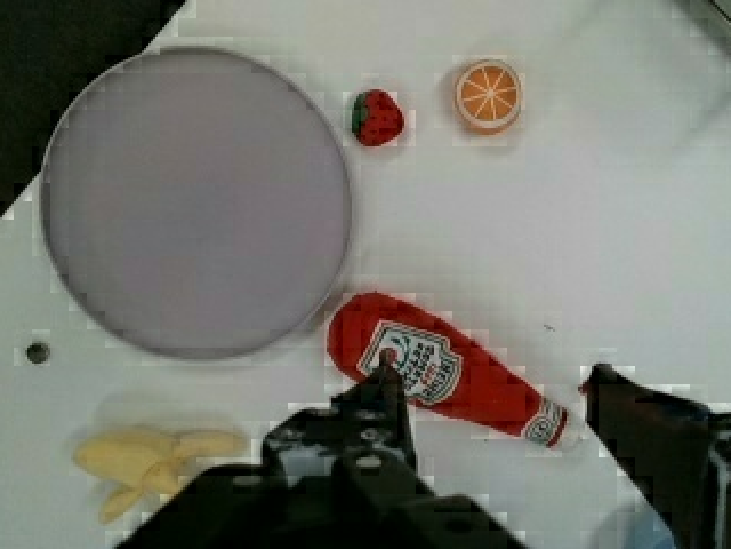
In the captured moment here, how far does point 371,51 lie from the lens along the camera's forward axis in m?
0.573

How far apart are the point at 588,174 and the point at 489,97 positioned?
0.104m

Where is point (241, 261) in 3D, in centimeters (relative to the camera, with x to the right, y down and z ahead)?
(-9.9, -1.0, 56.2)

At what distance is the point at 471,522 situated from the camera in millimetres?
86

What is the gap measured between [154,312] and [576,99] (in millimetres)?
384

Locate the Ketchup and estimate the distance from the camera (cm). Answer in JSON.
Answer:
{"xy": [446, 371], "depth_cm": 53.1}

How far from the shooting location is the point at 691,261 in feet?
1.923

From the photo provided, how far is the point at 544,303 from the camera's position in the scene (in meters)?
0.580

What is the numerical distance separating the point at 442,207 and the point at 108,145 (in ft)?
0.869

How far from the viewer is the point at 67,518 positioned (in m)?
0.557

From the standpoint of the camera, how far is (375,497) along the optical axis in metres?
0.098

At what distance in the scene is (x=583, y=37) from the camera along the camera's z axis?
23.05 inches

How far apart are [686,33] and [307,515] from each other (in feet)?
1.993

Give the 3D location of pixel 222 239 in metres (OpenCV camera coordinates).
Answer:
(-0.114, -0.028, 0.560)

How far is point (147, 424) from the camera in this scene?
56.1 cm
